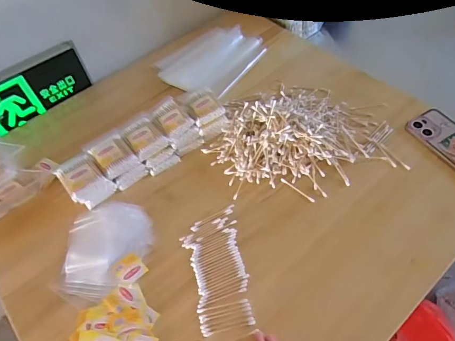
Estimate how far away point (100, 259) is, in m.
0.585
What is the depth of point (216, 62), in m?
0.820
